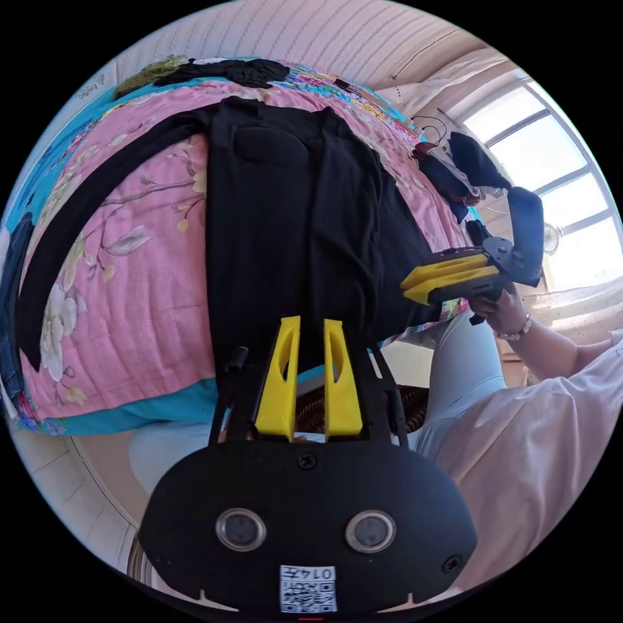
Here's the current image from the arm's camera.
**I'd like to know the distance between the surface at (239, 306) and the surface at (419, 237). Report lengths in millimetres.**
about 370 millimetres

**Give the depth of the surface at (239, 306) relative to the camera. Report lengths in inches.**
about 7 inches

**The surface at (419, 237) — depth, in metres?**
about 0.33 metres

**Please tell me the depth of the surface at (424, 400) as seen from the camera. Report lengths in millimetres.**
about 404 millimetres

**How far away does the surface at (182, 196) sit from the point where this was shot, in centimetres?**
about 16 centimetres

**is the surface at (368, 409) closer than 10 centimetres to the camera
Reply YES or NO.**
YES

